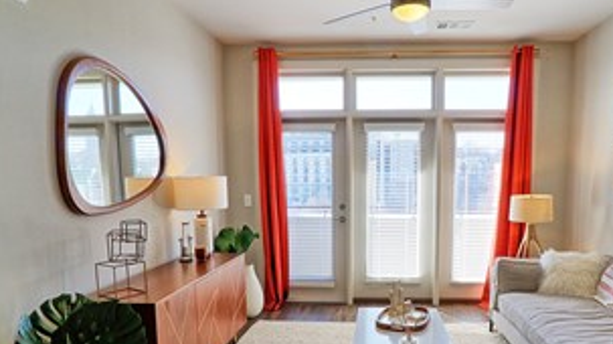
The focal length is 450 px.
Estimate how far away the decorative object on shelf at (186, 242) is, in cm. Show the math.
Opposite edges: (185, 221), (187, 262)
True size ≈ 33.7 cm
Size in the image = √((187 − 185)² + (262 − 221)²) = 41 px
Distance = focal length × true size ÷ size in the image = 450 × 33.7 ÷ 41 = 369.9 cm
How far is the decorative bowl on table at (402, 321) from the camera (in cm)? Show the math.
Opposite edges: (375, 319), (429, 319)
True size ≈ 36.8 cm
Size in the image = 429 − 375 = 54 px
Distance = focal length × true size ÷ size in the image = 450 × 36.8 ÷ 54 = 306.7 cm
